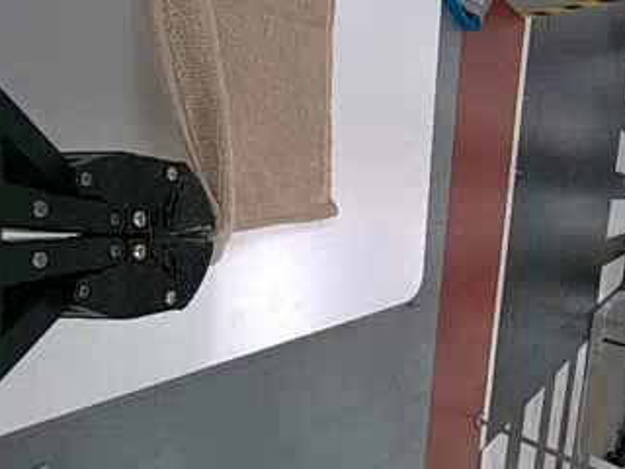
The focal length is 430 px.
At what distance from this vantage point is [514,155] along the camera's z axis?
9.276 ft

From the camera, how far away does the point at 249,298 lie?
1.366 ft

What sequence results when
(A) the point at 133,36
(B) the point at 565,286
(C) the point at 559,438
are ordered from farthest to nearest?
1. (C) the point at 559,438
2. (B) the point at 565,286
3. (A) the point at 133,36

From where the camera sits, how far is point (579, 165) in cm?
400.3

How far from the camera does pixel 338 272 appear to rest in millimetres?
500

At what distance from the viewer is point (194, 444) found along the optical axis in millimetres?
1357

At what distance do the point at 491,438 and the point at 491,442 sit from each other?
4.3 cm

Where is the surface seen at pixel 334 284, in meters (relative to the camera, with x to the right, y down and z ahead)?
(0.028, 0.058, 0.499)

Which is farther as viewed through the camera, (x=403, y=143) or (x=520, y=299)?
(x=520, y=299)

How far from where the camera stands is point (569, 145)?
3.71 meters

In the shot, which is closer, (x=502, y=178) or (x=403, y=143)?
(x=403, y=143)

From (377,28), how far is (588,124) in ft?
15.18

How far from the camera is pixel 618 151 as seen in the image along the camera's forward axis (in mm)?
5299

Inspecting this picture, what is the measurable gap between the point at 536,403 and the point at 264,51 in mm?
4714

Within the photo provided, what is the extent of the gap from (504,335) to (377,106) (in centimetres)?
316.3

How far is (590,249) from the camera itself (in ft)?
15.93

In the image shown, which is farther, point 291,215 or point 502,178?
point 502,178

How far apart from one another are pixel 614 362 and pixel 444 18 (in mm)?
7484

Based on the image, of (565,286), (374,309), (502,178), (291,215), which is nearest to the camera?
(291,215)

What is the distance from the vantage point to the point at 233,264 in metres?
0.40

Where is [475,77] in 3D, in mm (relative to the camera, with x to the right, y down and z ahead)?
(916, -884, 2288)

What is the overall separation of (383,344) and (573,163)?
3104 millimetres

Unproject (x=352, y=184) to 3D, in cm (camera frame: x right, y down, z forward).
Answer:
(4.8, -5.9, 50.0)
